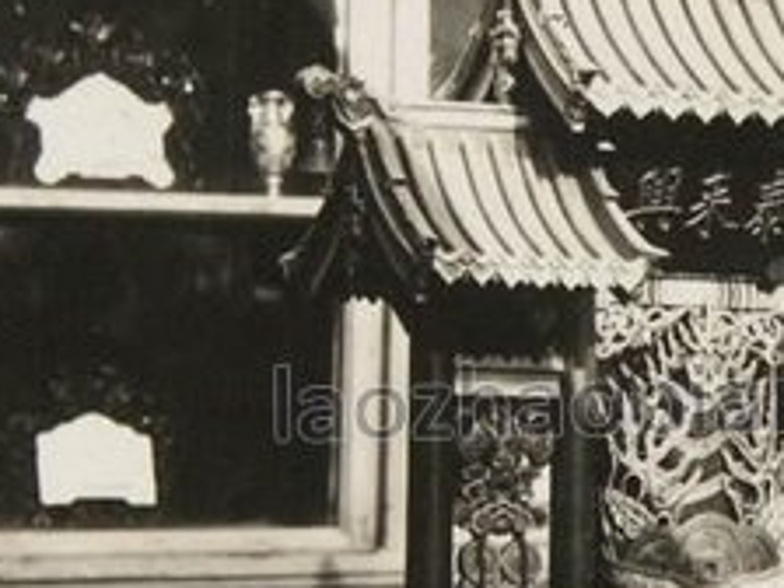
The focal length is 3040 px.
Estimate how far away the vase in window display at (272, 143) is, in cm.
646.1
